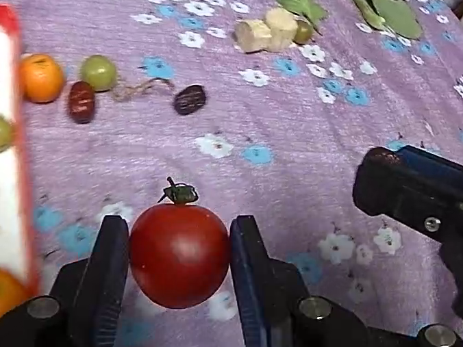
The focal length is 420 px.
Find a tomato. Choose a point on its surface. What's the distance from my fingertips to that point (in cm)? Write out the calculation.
Where the fingertips would meet: at (176, 230), depth ≈ 13.1 cm
Tomato: at (179, 255), depth ≈ 11.4 cm
Ahead = object depth - fingertip depth = 11.4 - 13.1 = -1.7 cm
Right of the fingertips ≈ 0.1 cm
Down from the fingertips ≈ 0.3 cm
Total distance = √(ahead² + right² + down²) = √((-1.7)² + 0.1² + 0.3²) = 1.7 cm
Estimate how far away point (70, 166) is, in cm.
26.6
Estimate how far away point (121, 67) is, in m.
0.34
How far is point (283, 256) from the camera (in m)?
0.26
